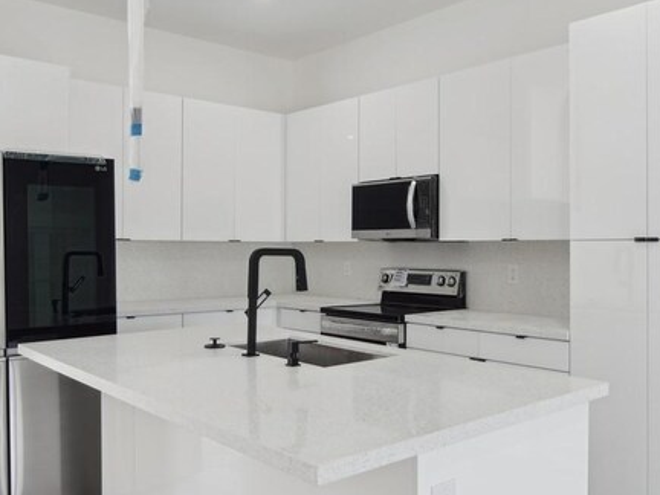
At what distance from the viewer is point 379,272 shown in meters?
4.87

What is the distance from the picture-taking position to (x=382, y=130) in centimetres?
436

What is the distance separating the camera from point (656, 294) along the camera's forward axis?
2789 millimetres

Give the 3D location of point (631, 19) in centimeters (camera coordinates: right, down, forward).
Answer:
(136, -103, 288)

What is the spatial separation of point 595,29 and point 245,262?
3279mm

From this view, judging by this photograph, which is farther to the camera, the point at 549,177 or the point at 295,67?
the point at 295,67

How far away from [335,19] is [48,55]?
1977mm

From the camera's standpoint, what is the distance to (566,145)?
129 inches

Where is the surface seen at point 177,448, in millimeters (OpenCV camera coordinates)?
(-517, 684, 2234)

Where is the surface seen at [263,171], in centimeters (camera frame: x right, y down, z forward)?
(-52, -59, 506)

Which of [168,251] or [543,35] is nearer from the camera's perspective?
[543,35]

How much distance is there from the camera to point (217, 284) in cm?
521

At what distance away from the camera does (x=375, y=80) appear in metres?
4.92

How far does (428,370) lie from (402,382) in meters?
0.22

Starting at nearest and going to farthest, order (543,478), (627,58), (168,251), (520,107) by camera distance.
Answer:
(543,478) < (627,58) < (520,107) < (168,251)

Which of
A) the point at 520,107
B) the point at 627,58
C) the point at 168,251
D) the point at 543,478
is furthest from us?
the point at 168,251

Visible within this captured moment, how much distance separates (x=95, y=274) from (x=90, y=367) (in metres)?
1.21

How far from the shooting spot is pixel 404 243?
15.4ft

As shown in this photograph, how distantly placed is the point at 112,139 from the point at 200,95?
105cm

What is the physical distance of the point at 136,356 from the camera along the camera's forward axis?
2.36m

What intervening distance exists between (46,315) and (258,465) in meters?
1.72

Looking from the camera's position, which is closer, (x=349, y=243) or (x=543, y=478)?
(x=543, y=478)

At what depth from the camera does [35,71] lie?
381 cm
